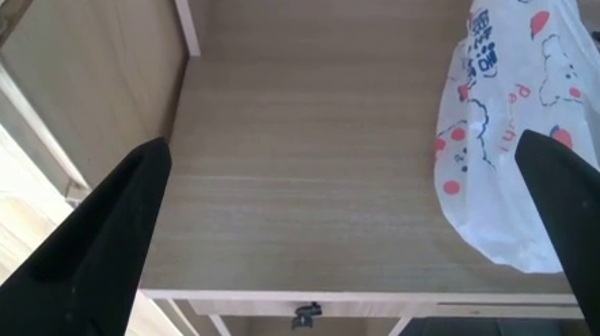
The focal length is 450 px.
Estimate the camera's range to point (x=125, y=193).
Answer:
Roughly 3.9 in.
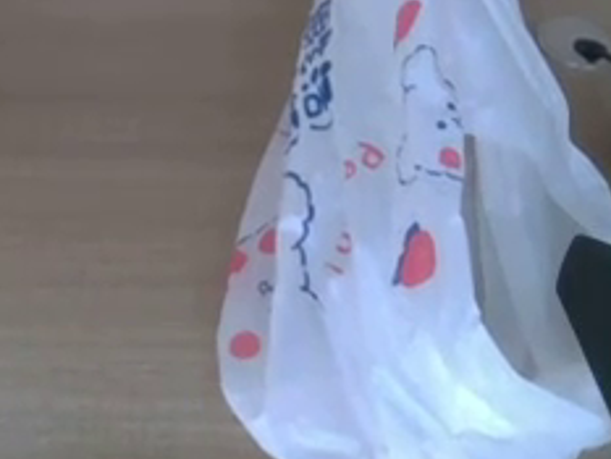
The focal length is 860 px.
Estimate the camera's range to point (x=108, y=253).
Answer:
Roughly 21.0 in.
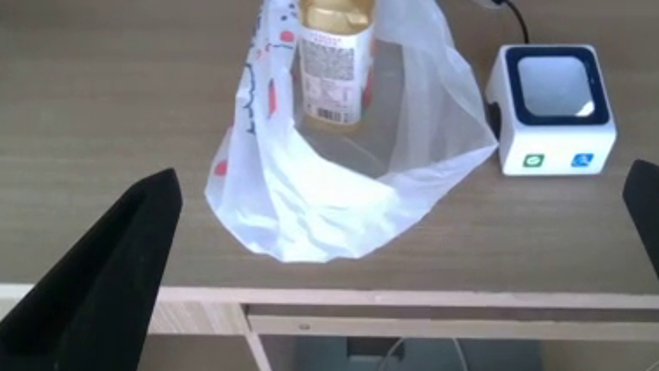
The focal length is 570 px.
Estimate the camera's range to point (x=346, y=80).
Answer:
Roughly 20.3 in.
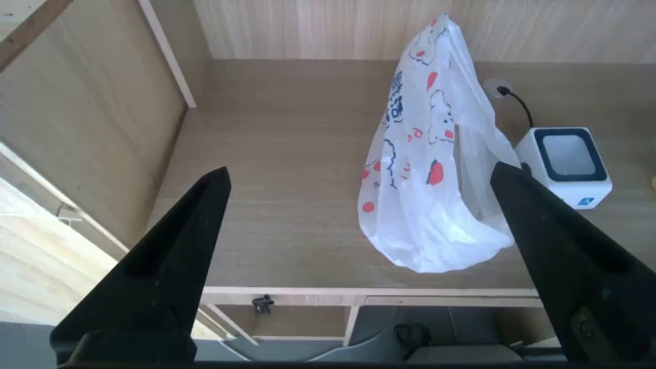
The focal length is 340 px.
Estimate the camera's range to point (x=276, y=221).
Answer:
Roughly 19.4 in.
